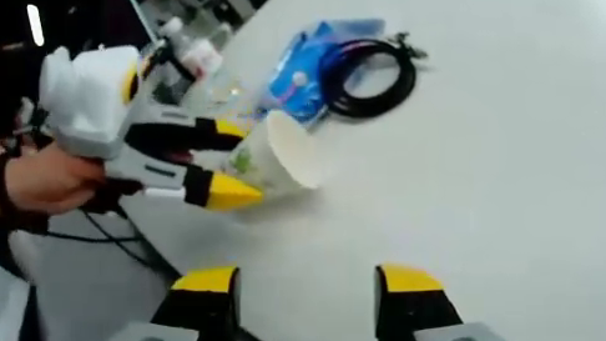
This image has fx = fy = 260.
Query: Suppose the paper cup and the blue plastic packet located at x=293, y=93 were shifted, keeping their distances from the camera, so it looked straight through both. Which would be in front, the paper cup or the blue plastic packet located at x=293, y=93?
A: the paper cup
B: the blue plastic packet
Result: A: the paper cup
Query: Suppose the gripper picks items starting from the bottom of the frame and working up. Which of the paper cup or the blue plastic packet located at x=293, y=93 does it pick second?
A: the paper cup
B: the blue plastic packet
Result: B: the blue plastic packet
Query: Reading the picture upward from its lower edge, which comes last, the paper cup or the blue plastic packet located at x=293, y=93?
A: the paper cup
B: the blue plastic packet
Result: B: the blue plastic packet
Query: In a depth image where larger numbers mean farther from the camera, which would have the smaller value, the blue plastic packet located at x=293, y=93 or the paper cup?
A: the paper cup
B: the blue plastic packet
Result: A: the paper cup
